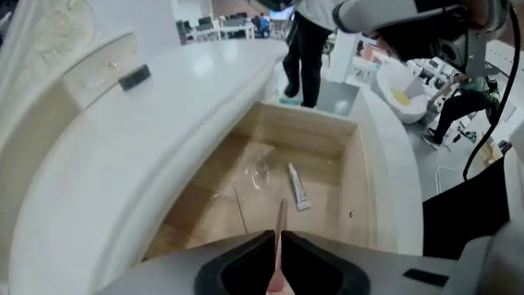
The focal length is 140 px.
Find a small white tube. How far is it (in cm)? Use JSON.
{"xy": [298, 188], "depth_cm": 20.6}
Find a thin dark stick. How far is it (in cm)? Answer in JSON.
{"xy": [239, 207], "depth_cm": 19.5}
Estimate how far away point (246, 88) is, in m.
0.106
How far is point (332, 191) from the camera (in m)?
0.205
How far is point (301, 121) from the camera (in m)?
0.211
